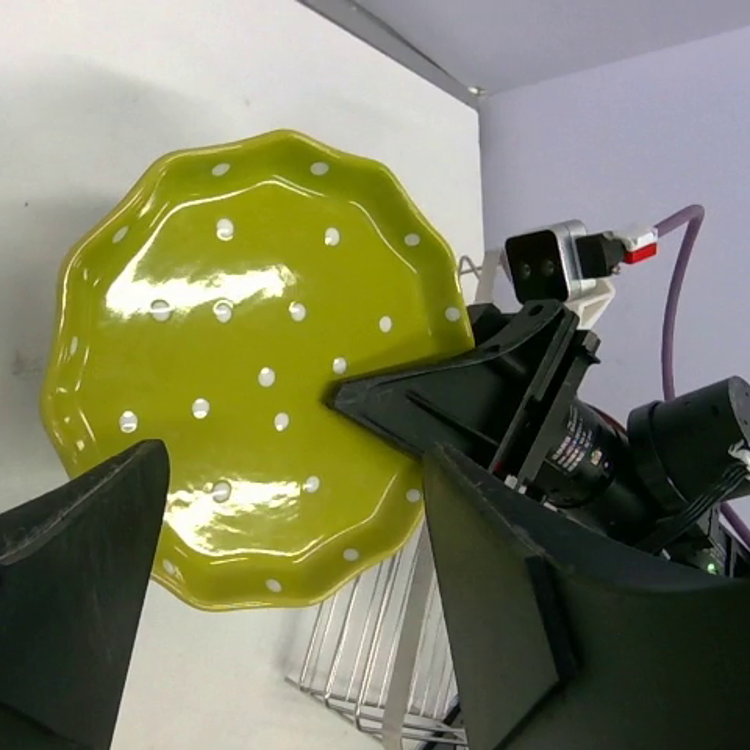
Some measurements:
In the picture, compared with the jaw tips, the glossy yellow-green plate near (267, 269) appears higher.
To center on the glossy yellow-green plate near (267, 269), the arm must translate left.
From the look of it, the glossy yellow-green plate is 9.7 inches from the camera.
